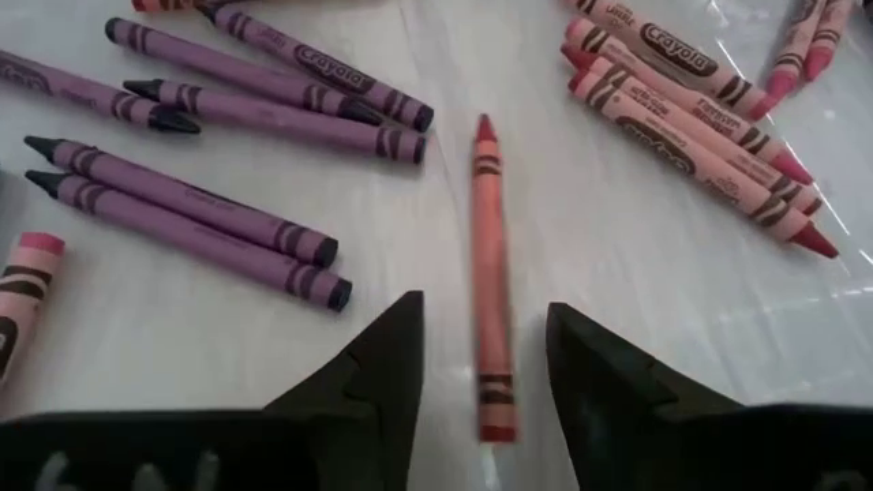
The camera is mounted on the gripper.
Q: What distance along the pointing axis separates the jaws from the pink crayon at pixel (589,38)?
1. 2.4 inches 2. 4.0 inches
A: 1
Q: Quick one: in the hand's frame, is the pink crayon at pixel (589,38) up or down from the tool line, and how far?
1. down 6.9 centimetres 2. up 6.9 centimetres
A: 2
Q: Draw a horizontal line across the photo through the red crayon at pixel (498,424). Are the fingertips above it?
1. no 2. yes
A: 2
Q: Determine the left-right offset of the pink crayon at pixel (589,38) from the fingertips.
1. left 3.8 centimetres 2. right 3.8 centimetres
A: 2
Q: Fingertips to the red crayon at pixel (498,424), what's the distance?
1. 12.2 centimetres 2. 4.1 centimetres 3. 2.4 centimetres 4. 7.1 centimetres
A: 3
